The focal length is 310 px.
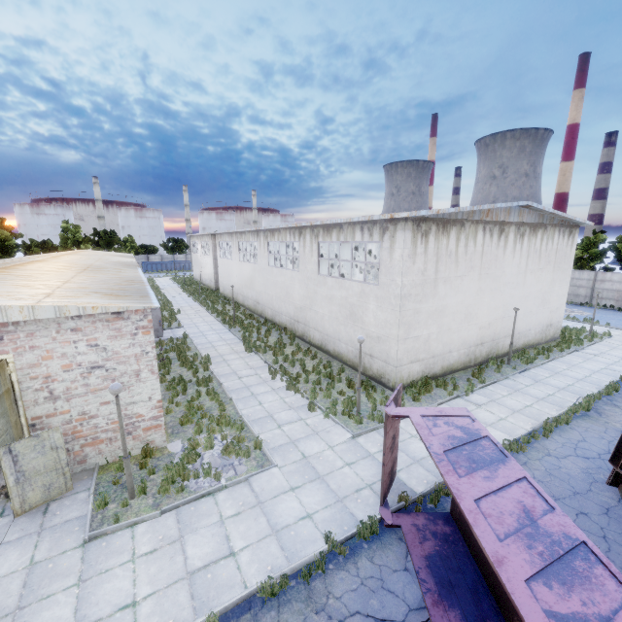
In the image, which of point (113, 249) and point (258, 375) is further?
point (113, 249)

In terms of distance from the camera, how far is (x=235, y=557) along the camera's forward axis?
7.08 meters

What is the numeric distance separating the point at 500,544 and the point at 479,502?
2.32ft

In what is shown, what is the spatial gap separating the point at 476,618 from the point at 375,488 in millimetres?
3498

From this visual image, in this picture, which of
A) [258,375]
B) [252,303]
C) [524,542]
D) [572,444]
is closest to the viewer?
[524,542]

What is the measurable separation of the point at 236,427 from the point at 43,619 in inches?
251

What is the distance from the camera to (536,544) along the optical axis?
13.3 feet

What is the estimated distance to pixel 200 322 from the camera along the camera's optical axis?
2759 cm

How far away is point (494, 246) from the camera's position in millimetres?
16469

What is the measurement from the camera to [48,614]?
6.00 metres

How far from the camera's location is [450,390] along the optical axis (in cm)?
1495

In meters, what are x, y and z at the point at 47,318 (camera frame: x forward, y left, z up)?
(8.61, 7.30, -0.20)

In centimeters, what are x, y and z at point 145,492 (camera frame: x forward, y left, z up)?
(878, 468, -512)

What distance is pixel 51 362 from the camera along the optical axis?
29.1 ft

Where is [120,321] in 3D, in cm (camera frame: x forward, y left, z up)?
(951, 584, -31)

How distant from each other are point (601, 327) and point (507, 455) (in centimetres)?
2853

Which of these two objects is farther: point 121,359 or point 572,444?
point 572,444

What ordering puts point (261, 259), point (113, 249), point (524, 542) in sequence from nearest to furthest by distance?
point (524, 542) → point (261, 259) → point (113, 249)

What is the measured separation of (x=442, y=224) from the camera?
14.2m

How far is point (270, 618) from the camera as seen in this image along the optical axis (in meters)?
5.93

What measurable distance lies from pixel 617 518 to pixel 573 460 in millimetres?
2288

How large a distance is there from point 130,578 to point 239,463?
3830 mm

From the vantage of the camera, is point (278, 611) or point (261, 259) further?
point (261, 259)
